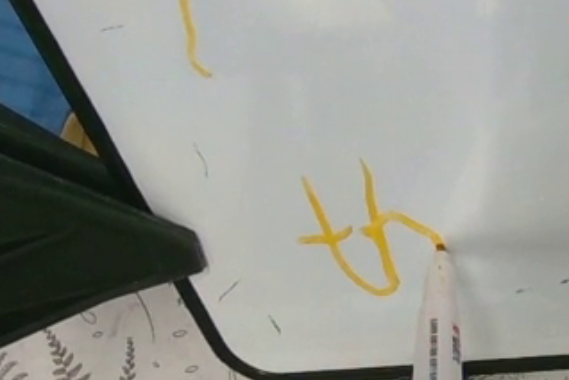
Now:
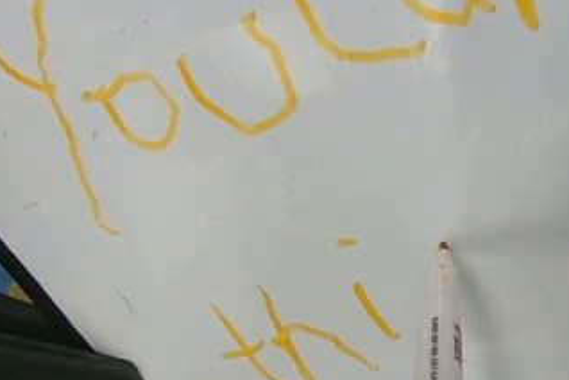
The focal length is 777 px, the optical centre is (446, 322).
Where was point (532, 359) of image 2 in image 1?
out of view
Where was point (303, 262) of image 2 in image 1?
[424, 137]
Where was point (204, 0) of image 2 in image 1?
out of view
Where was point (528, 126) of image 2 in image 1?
out of view
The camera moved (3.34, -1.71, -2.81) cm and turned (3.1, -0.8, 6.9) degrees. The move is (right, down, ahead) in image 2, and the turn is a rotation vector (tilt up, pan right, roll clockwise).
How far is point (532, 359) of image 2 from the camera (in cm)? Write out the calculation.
Match in image 1: out of view, so can't triangulate
Depth ≈ 23.6 cm
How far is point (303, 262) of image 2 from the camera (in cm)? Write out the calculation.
Match in image 1: (424, 137)
Lens distortion: small
Without the rotation = (424, 137) rotated by (-3.1, 0.8, -6.9) degrees = (416, 184)
Disparity in x = 416 - 303 = 113 px
Pixels from centre = 416 - 446 = -30 px
Depth = (focal length · move right - pixels from centre · move ahead) / disparity = (777 · 3.34 - (-30) · (-2.81)) / 113 = (2595.18 - 84.3) / 113 = 2510.88 / 113 = 22.2 cm
